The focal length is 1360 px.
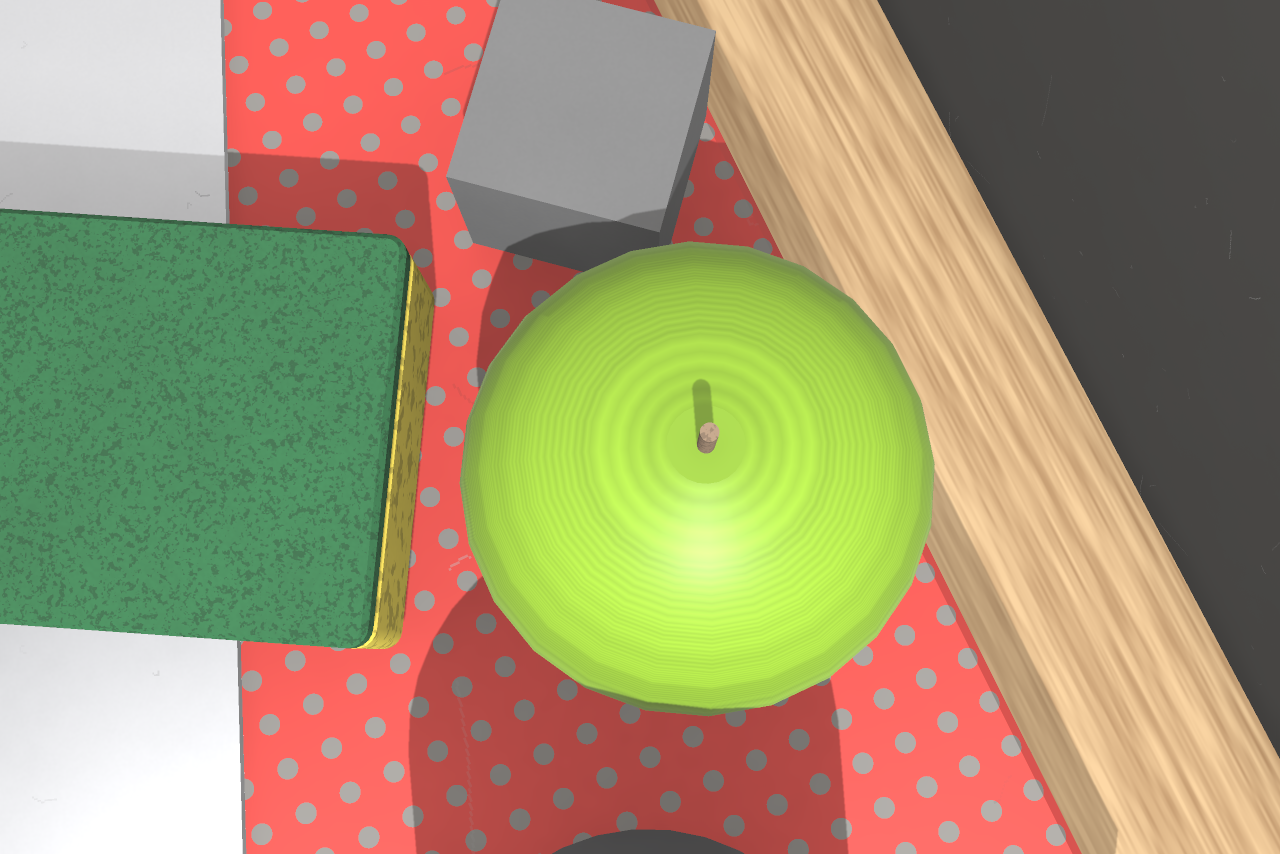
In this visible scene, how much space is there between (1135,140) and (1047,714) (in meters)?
0.389

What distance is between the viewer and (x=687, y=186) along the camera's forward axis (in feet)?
0.856

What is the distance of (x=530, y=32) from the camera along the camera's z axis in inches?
8.95

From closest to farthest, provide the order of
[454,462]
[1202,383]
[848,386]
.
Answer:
[848,386], [454,462], [1202,383]

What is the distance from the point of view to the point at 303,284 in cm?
22.1

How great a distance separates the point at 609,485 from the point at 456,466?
74 millimetres

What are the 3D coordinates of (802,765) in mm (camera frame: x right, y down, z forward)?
(29, 61, 243)

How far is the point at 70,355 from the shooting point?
0.219m

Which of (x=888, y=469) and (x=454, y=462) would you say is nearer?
(x=888, y=469)

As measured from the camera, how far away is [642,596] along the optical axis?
0.185 metres

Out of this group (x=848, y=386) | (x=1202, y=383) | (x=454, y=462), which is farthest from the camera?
(x=1202, y=383)

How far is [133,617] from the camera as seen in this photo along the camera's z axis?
8.35 inches

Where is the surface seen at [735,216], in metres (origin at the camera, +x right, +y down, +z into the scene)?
(0.018, -0.040, 0.260)

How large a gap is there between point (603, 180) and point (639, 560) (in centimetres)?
7.1

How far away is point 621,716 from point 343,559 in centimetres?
6.2

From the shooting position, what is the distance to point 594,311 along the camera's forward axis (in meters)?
0.195

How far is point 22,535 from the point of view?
214 millimetres

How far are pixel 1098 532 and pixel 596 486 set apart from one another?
0.809 metres

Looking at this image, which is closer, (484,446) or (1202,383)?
(484,446)

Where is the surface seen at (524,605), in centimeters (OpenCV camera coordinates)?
(-1.7, 2.6, 19.8)

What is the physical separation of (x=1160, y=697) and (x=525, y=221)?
796mm

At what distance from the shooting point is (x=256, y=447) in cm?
21.7

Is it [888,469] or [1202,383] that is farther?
[1202,383]
